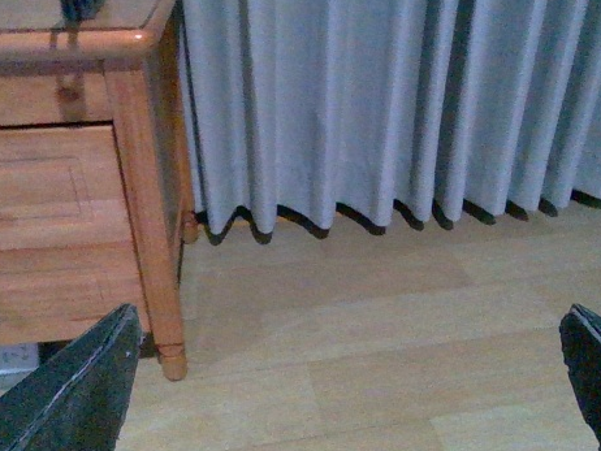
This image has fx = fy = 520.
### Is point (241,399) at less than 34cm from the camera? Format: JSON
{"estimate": false}

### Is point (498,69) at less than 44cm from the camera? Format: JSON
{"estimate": false}

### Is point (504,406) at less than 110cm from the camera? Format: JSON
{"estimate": true}

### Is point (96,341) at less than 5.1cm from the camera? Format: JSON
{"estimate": false}

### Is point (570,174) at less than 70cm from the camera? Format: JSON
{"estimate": false}

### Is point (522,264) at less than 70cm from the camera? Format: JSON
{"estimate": false}

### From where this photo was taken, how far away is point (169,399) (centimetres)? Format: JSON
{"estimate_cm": 76.9}

